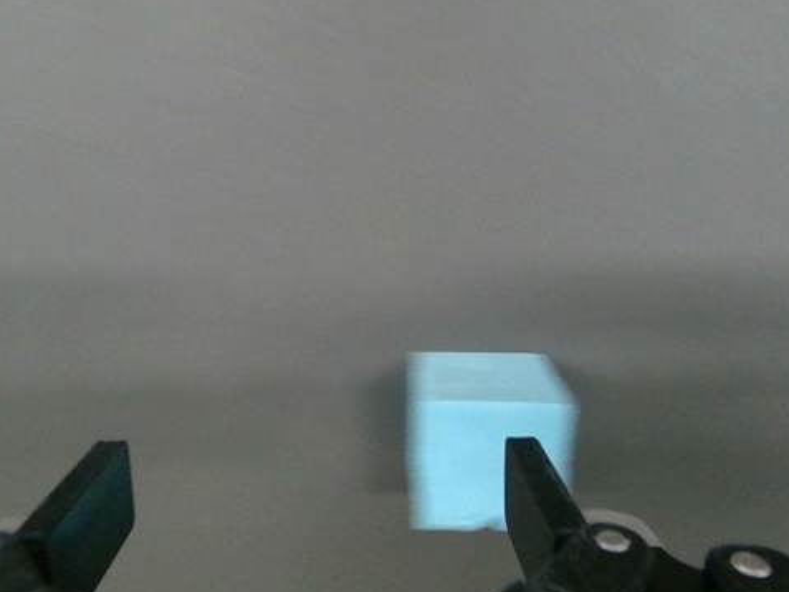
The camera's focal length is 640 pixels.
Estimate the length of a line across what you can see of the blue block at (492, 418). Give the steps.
True size ~ 8.0 cm
Endpoints: (492, 353), (492, 528)
Apparent size = 528 - 353 = 175 px
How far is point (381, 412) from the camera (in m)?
0.330
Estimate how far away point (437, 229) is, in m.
0.312
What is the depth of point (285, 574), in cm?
34.9
